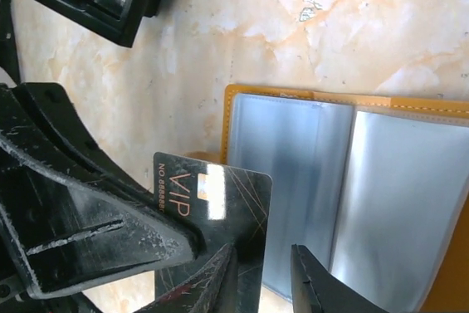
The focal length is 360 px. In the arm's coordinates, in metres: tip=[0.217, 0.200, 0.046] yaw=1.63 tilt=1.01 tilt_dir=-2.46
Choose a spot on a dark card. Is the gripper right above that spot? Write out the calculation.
Dark card: at (214, 195)
Spot straight below the gripper: (265, 251)
Error right in the image: about -0.016 m
Error up in the image: about 0.022 m
Image right, in the arm's axes = (cos(yaw), sin(yaw)) = (cos(1.63), sin(1.63)) = (-0.059, 0.998)
Image up, in the arm's axes = (-sin(yaw), cos(yaw)) = (-0.998, -0.059)
Move = error right * image right + error up * image up = -0.016 * (-0.059, 0.998) + 0.022 * (-0.998, -0.059) = (-0.021, -0.017) m
Goal = tip + move = (0.217, 0.200) + (-0.021, -0.017) = (0.196, 0.183) m
Distance to move = sqrt((-0.021)^2 + (-0.017)^2) = 0.027 m
Lined up (within 0.02 m)? 0.027 >= 0.02, so no
